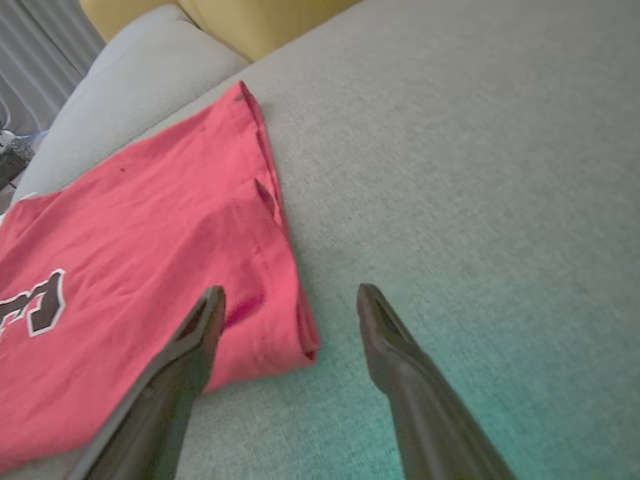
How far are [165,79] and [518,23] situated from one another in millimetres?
586

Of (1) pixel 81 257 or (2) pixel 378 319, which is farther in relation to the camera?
(1) pixel 81 257

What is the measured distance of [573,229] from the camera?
0.130m

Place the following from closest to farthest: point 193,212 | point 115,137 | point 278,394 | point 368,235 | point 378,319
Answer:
point 378,319
point 278,394
point 368,235
point 193,212
point 115,137

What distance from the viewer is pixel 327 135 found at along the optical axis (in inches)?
8.25

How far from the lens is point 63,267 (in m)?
0.194

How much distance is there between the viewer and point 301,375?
126 mm

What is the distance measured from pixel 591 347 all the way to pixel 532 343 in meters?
0.016

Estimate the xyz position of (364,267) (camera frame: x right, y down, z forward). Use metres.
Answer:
(0.019, 0.012, 0.145)

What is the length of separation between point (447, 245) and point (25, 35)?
3930 millimetres

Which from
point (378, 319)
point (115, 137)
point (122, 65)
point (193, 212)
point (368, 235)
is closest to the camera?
point (378, 319)

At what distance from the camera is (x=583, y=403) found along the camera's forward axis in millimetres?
103

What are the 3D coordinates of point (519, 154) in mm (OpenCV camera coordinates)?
(87, -37, 156)

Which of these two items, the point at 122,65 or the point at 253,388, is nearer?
the point at 253,388

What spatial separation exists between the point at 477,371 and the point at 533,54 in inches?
7.13

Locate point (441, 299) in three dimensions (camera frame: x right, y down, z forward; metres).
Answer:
(0.046, 0.023, 0.129)

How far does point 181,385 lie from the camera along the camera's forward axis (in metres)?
0.070

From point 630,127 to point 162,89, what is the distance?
0.638m

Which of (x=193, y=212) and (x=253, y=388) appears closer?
(x=253, y=388)

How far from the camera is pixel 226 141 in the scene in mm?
234

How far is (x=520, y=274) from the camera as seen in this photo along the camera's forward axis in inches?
4.99

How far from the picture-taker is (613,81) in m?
0.166

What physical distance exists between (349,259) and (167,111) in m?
0.533
